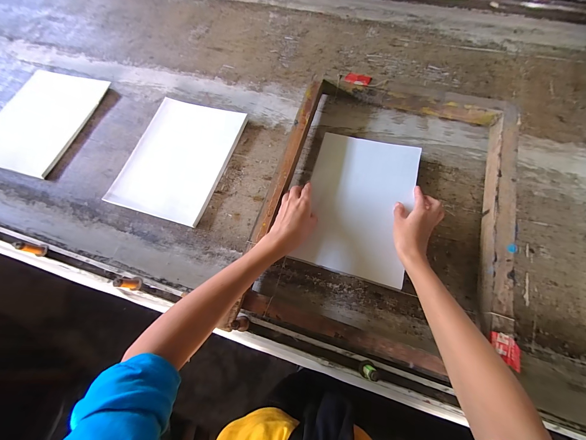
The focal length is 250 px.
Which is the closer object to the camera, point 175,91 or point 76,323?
point 175,91

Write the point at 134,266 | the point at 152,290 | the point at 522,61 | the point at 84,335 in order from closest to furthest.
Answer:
the point at 152,290 < the point at 134,266 < the point at 522,61 < the point at 84,335

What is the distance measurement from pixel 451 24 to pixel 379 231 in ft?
1.964

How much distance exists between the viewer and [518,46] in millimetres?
593

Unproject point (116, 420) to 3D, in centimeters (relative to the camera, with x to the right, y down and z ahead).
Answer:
(-14.5, 16.5, 20.5)

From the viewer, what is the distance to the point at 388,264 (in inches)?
16.44

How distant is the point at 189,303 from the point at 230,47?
2.168 feet

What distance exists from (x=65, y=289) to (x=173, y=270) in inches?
53.12

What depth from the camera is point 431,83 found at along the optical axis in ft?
1.865

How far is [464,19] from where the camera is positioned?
0.638 metres

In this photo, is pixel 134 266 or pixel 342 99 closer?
pixel 134 266

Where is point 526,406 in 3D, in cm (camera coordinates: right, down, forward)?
(22.1, 17.7, 23.7)

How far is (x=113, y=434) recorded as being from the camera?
19.6cm

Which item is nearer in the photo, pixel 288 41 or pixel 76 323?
pixel 288 41

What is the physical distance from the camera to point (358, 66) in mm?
600

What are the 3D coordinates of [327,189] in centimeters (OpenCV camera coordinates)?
(6.5, -5.8, 47.8)

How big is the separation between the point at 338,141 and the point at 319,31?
14.24 inches

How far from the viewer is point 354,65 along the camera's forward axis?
0.602m

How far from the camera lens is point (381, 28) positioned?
63.8 centimetres

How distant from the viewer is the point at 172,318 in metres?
0.290

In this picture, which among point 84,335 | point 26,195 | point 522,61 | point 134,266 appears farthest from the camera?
point 84,335

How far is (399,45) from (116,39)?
0.759 meters

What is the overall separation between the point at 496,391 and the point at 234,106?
645 millimetres
